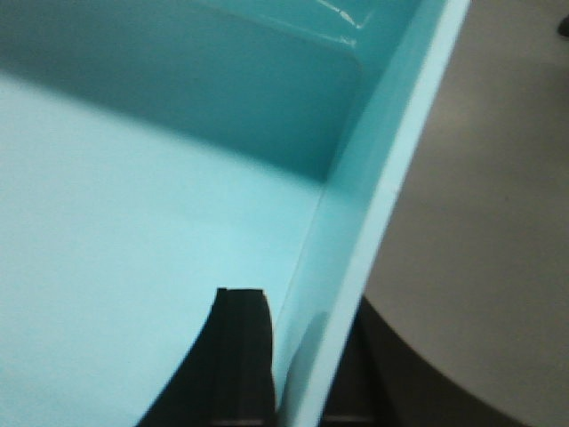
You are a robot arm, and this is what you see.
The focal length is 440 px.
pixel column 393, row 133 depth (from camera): 98 millimetres
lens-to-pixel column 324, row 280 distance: 112 millimetres
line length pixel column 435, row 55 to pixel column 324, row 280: 59 millimetres
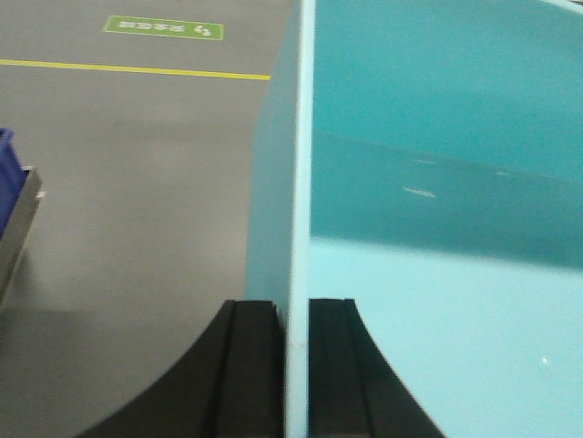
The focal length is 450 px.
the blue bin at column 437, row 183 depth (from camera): 278 millimetres
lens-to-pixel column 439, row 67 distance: 210 millimetres
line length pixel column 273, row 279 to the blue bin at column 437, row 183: 191 millimetres
